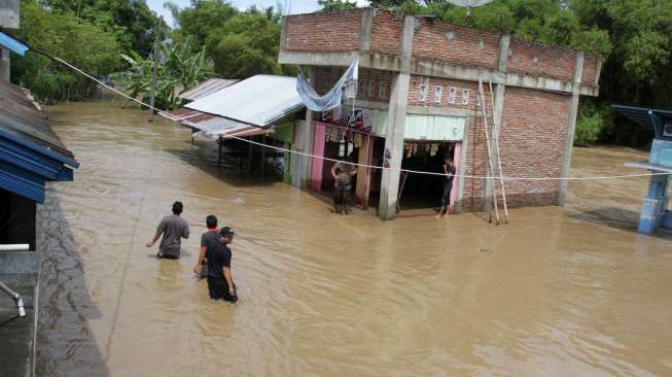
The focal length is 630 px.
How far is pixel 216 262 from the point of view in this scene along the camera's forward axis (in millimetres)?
8844

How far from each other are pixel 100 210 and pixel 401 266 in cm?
696

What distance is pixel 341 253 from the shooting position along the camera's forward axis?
12.5 meters

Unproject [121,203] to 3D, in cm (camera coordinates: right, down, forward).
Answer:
(-509, 35, 1505)

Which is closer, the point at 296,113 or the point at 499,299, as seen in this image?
the point at 499,299

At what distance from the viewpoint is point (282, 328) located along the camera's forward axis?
28.5ft

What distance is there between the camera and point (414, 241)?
45.8ft

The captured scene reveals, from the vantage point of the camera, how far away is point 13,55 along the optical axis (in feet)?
85.2

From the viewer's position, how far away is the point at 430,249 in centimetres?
1341

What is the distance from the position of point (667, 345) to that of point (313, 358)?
5173 millimetres

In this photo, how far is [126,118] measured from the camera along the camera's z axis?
34688mm

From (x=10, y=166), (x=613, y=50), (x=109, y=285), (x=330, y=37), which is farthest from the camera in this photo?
(x=613, y=50)

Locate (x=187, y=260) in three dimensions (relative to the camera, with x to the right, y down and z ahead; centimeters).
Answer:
(-260, 126, 1112)

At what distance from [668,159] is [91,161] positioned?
16466mm

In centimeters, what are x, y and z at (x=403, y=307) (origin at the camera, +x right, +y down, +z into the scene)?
(105, 185, 984)

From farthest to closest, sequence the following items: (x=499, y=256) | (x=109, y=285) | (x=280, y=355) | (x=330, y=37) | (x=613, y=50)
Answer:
(x=613, y=50) > (x=330, y=37) > (x=499, y=256) > (x=109, y=285) > (x=280, y=355)

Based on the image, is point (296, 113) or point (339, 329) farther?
point (296, 113)

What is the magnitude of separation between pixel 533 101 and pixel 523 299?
921 centimetres

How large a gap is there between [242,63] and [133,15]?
2310cm

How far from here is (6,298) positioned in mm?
5215

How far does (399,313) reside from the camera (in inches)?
376

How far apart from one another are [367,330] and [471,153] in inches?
365

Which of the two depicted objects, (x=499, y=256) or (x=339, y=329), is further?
(x=499, y=256)
